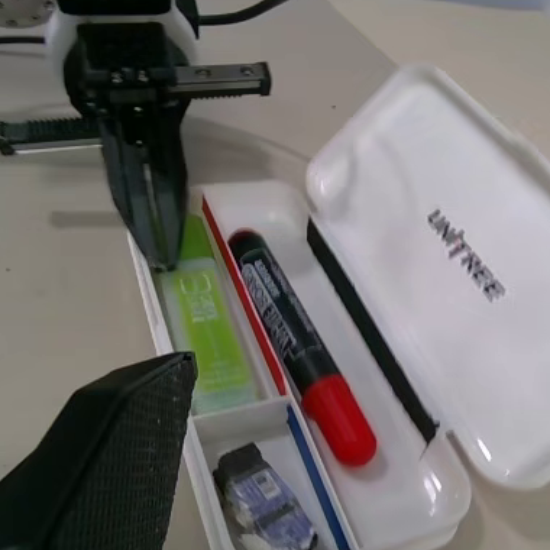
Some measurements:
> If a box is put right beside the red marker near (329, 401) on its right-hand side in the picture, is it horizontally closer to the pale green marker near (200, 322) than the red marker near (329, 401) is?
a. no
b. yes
a. no
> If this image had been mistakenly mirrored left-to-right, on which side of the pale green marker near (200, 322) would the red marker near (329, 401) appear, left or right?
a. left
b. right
a. left
